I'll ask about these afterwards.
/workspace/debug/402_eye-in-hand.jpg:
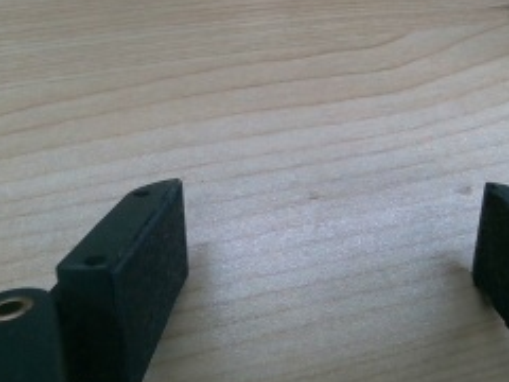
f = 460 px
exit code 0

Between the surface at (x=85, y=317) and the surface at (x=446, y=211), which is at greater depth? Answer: surface at (x=446, y=211)
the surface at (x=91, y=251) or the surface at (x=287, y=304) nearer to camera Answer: surface at (x=91, y=251)
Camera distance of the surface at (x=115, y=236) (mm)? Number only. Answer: 77
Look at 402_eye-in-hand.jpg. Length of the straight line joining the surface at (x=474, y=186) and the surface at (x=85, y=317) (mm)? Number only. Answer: 133
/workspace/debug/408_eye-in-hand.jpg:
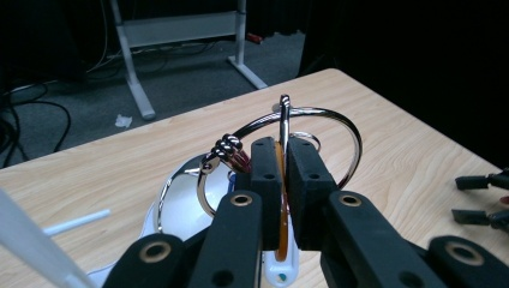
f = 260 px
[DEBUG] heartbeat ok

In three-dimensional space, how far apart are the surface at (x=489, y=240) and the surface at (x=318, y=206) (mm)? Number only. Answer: 443
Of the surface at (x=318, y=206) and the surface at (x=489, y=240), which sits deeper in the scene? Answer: surface at (x=489, y=240)
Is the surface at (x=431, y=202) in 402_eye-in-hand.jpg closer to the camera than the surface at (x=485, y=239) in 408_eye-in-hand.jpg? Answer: yes
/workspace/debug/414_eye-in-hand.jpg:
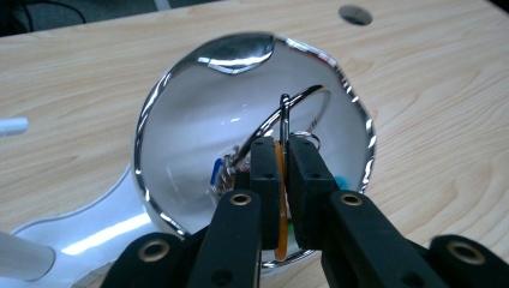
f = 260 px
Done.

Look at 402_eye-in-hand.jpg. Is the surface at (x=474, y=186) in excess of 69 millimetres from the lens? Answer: yes
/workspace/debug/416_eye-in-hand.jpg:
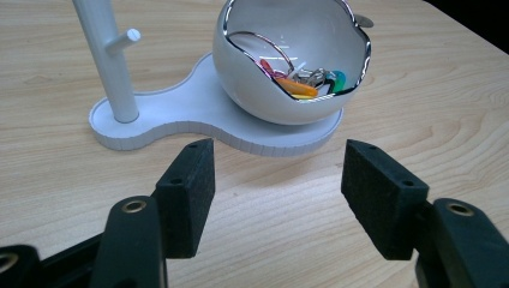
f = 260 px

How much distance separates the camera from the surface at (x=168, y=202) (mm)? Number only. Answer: 73
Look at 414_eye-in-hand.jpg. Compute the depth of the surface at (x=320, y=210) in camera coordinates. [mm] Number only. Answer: 80
